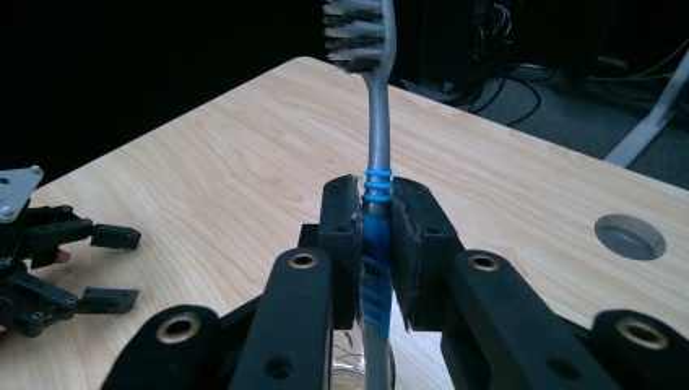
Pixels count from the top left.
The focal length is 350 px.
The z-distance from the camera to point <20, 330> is 10 in.
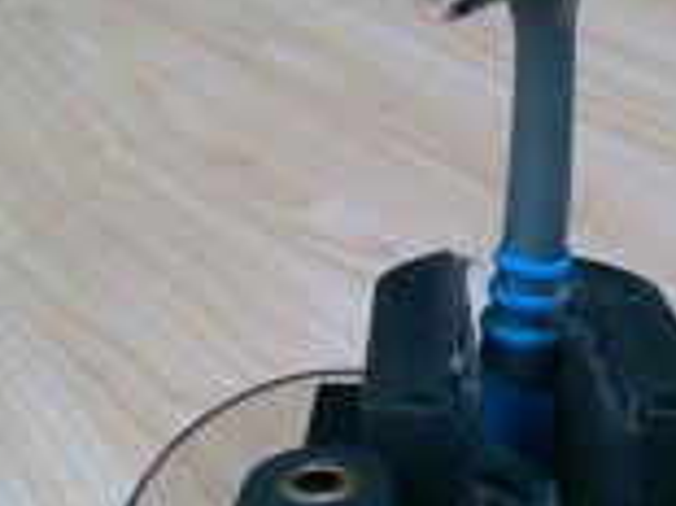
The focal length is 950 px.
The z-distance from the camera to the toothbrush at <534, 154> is 4 in.
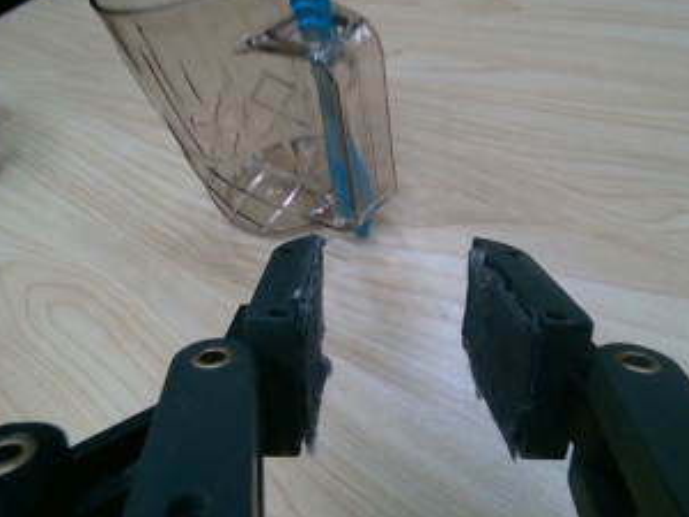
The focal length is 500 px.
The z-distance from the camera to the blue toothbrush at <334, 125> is 6 in.
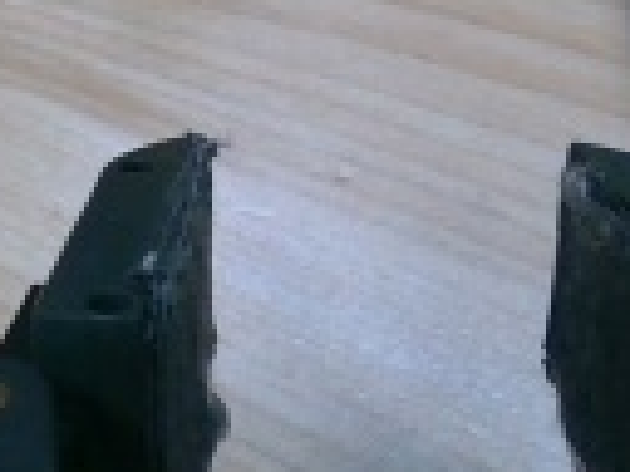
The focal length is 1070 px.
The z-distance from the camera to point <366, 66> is 6 in.
